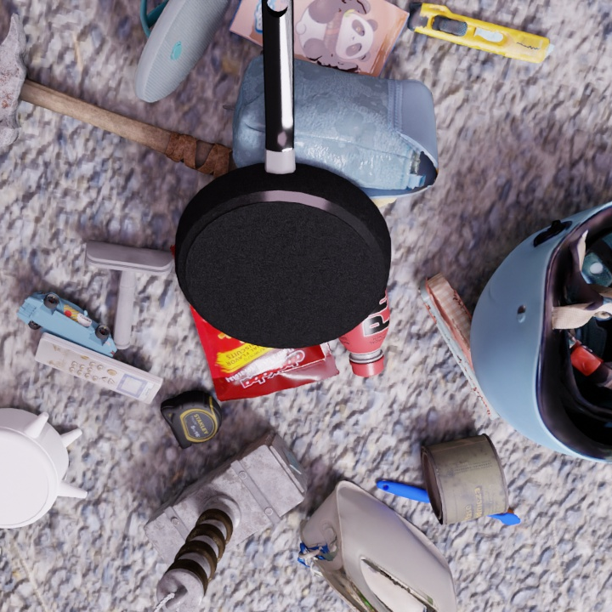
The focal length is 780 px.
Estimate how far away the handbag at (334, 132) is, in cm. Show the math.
Opposite edges: (233, 115), (437, 150)
Actual span across the view ≈ 19.2 cm
Apparent span = √((437 − 233)² + (150 − 115)²) = 207 px
Distance = focal length × actual span / apparent span = 780 × 19.2 / 207 = 72.3 cm
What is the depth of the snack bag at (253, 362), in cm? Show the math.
Opposite edges: (197, 332), (338, 371)
Actual span across the view ≈ 15.7 cm
Apparent span = √((338 − 197)² + (371 − 332)²) = 146 px
Distance = focal length × actual span / apparent span = 780 × 15.7 / 146 = 83.9 cm
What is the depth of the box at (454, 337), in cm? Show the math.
Opposite edges: (423, 281), (497, 416)
Actual span across the view ≈ 16.9 cm
Apparent span = √((497 − 423)² + (416 − 281)²) = 154 px
Distance = focal length × actual span / apparent span = 780 × 16.9 / 154 = 85.6 cm
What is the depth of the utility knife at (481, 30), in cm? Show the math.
Opposite edges: (418, 15), (549, 53)
Actual span across the view ≈ 13.3 cm
Apparent span = √((549 − 418)² + (53 − 15)²) = 136 px
Distance = focal length × actual span / apparent span = 780 × 13.3 / 136 = 76.3 cm
